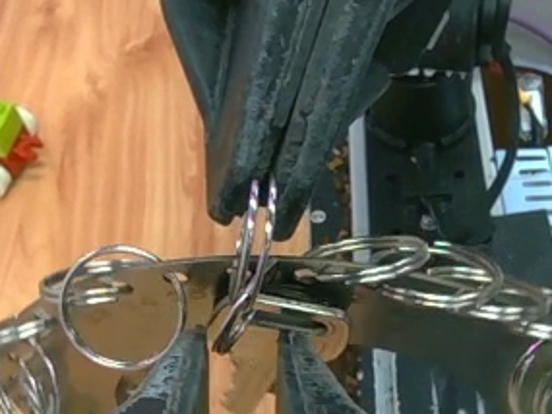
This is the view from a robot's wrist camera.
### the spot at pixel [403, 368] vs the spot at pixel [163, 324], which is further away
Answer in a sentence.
Of the spot at pixel [403, 368] and the spot at pixel [163, 324], the one with the larger depth is the spot at pixel [403, 368].

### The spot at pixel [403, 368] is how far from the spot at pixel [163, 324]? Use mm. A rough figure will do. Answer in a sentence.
The distance separating the spot at pixel [163, 324] and the spot at pixel [403, 368] is roughly 305 mm.

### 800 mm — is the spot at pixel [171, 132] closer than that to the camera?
Yes.

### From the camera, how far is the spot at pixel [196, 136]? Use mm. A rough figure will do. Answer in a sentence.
Measured from the camera, the spot at pixel [196, 136] is 567 mm away.

